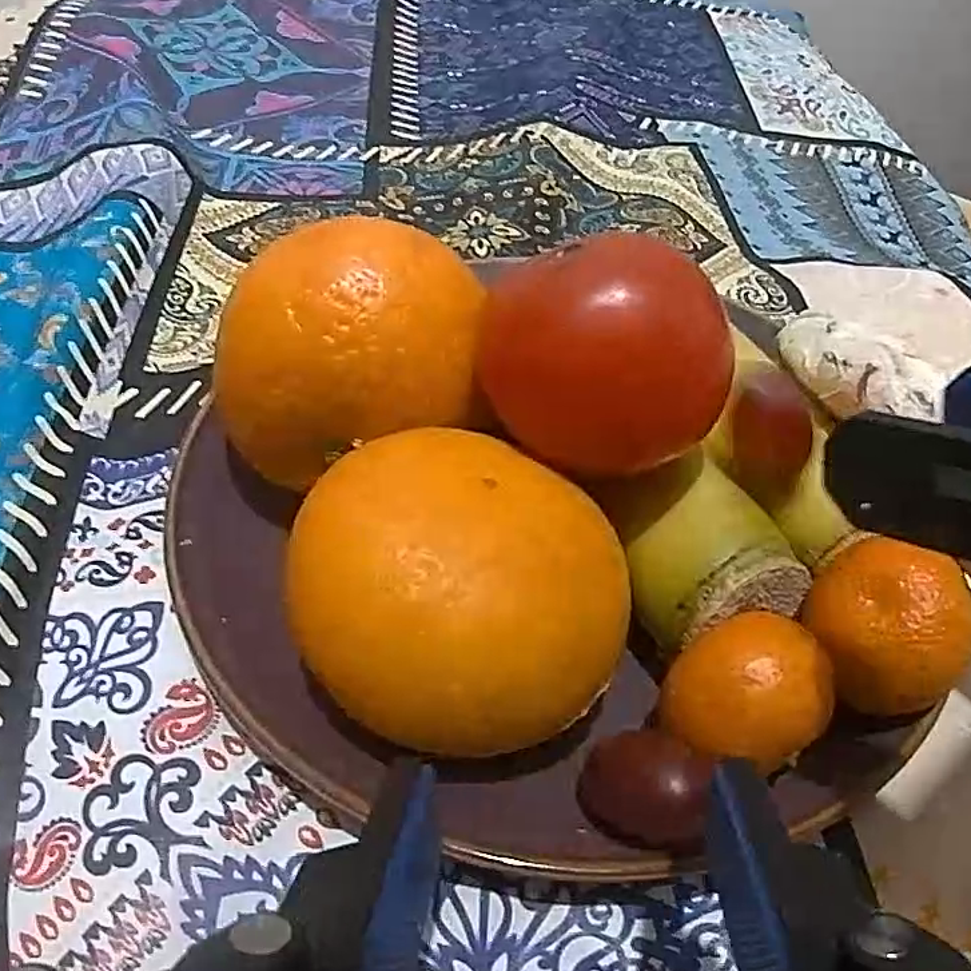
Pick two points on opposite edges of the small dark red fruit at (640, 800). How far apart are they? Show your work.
True size ≈ 2.2 cm
Edge pixels: (635, 847), (649, 727)
Size in pixels = √((649 - 635)² + (847 - 727)²) = 121 px
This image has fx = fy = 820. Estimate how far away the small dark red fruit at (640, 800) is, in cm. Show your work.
Depth = focal length · true size / size in pixels = 820 · 2.2 / 121 = 14.9 cm
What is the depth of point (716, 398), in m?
0.157
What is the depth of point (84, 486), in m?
0.181
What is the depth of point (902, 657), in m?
0.151
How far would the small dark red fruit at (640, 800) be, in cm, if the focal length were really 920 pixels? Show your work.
Depth = focal length · true size / size in pixels = 920 · 2.2 / 121 = 16.7 cm
